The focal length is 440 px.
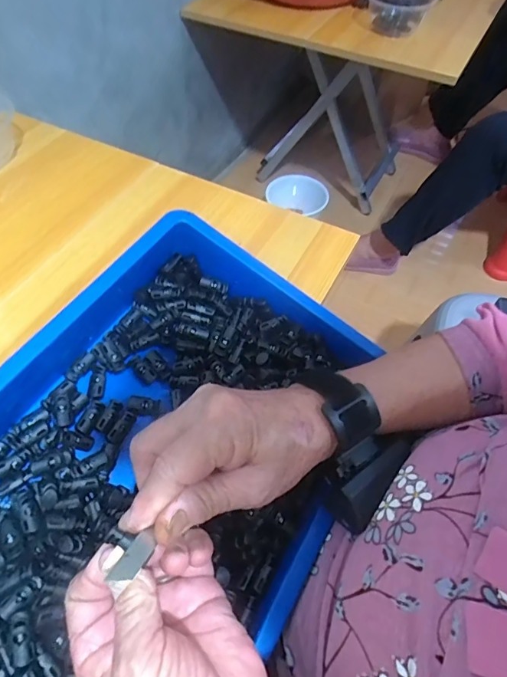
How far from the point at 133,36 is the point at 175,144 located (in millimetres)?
306

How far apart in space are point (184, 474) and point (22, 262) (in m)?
0.39

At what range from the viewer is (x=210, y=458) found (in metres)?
0.25

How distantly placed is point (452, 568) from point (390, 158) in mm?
1425

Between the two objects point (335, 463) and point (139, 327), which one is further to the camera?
point (139, 327)

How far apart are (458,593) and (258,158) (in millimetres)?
1464

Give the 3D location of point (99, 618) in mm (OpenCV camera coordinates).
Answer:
(-85, 155, 250)

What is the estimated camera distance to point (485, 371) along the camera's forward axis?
32.3 centimetres

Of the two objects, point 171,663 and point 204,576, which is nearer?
point 171,663

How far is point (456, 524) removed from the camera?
0.25m

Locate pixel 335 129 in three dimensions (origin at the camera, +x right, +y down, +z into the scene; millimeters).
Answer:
(233, -592, 1231)

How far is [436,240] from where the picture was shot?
127.3cm

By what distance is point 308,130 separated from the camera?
1.28m

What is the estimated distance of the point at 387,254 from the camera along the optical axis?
116.3 centimetres

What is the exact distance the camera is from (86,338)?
38.1cm

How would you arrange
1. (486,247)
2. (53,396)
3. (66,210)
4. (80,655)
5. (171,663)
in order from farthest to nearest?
(486,247)
(66,210)
(53,396)
(80,655)
(171,663)

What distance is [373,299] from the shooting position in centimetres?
113.8

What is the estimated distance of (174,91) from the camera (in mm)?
1075

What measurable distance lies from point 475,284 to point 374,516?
3.565ft

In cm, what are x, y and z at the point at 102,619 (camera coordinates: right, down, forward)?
(-8.4, 15.5, 25.0)

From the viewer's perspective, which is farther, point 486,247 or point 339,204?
point 339,204

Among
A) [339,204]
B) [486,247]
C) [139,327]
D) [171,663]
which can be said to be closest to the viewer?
[171,663]

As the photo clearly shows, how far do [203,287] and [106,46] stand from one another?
70.3cm
